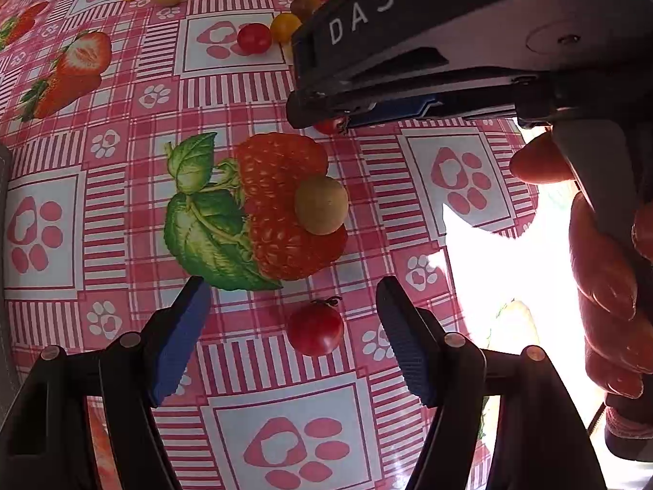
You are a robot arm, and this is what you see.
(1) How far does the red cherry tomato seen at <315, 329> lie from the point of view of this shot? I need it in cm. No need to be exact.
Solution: It's roughly 11 cm from the lens.
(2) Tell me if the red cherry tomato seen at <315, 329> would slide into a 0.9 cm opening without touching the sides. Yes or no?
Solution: No.
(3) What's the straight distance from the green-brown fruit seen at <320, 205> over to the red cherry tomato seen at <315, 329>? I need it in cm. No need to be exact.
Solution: It's about 5 cm.
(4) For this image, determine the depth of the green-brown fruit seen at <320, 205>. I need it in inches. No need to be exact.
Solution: Somewhere near 5 in.
